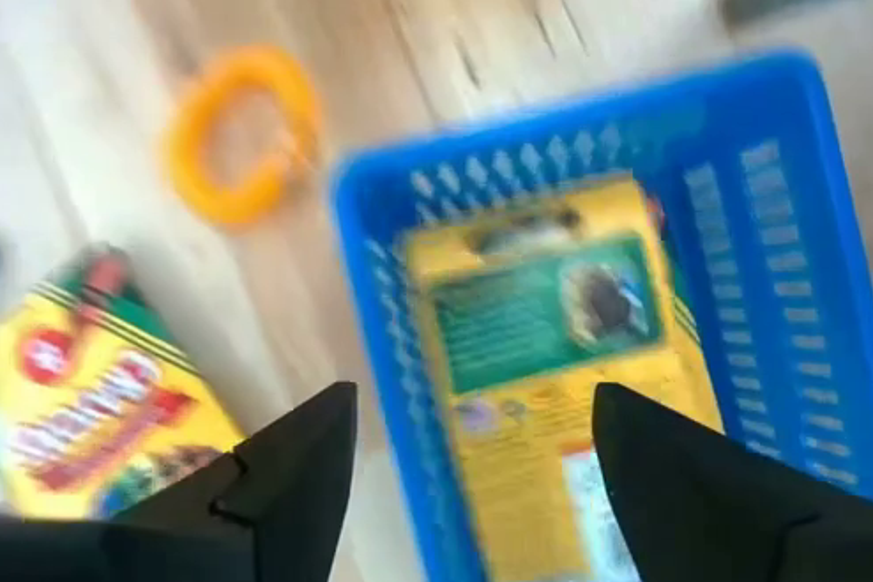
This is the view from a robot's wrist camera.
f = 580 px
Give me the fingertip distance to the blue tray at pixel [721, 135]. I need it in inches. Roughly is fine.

4

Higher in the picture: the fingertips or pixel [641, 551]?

the fingertips

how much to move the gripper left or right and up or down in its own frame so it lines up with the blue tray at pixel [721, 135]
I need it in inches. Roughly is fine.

right: 3, then up: 2

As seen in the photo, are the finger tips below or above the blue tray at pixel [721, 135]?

below

